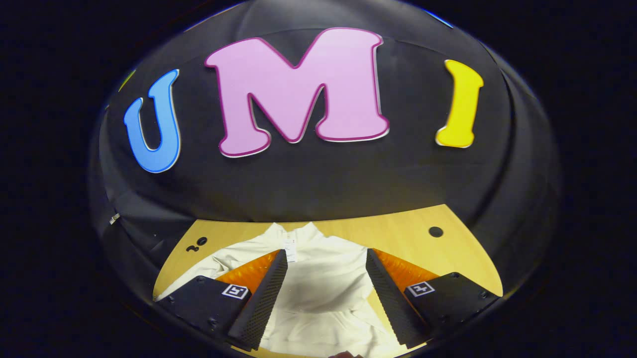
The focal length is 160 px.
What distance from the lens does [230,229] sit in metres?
0.525

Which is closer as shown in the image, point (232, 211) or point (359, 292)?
point (359, 292)

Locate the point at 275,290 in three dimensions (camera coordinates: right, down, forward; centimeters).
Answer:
(-3.5, 9.5, 9.4)

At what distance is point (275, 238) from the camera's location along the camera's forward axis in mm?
479

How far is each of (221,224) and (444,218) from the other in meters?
0.890

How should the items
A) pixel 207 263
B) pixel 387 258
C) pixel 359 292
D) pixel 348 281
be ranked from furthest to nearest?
pixel 207 263, pixel 348 281, pixel 359 292, pixel 387 258

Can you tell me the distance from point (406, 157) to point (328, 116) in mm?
231

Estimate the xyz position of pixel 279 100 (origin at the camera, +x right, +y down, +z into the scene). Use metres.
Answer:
(-0.074, -0.175, 0.251)

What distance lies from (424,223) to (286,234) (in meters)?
0.483

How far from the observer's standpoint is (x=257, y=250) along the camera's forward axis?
43.5 cm

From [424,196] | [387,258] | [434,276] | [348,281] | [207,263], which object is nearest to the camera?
[434,276]

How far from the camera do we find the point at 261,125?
282 mm

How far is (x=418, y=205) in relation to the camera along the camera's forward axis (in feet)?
1.660

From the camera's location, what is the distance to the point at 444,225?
1.376ft

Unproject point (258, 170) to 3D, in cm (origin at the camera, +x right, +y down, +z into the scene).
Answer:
(-14.7, -3.5, 36.0)

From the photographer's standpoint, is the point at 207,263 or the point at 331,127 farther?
the point at 207,263

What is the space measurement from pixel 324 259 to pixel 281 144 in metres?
0.351

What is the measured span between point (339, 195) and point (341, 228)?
150mm

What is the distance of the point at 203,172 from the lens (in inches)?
13.71

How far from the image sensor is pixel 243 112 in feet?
0.842

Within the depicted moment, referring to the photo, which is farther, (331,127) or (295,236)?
(295,236)

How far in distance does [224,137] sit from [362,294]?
49.9 centimetres

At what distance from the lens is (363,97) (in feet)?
0.844
